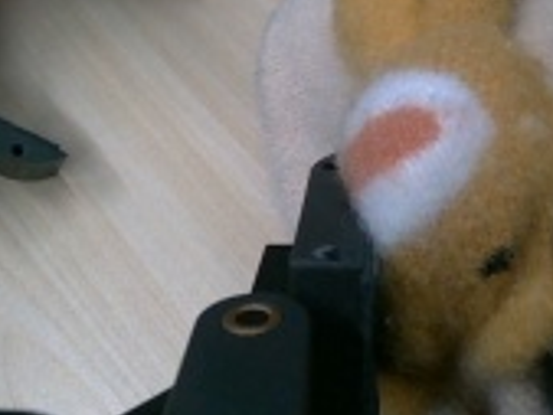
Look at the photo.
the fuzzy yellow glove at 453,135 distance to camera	7.6 cm
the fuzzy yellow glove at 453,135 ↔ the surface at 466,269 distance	1.5 cm
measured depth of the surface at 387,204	7.9 cm
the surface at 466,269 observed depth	7.7 cm
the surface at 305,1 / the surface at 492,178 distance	6.0 cm
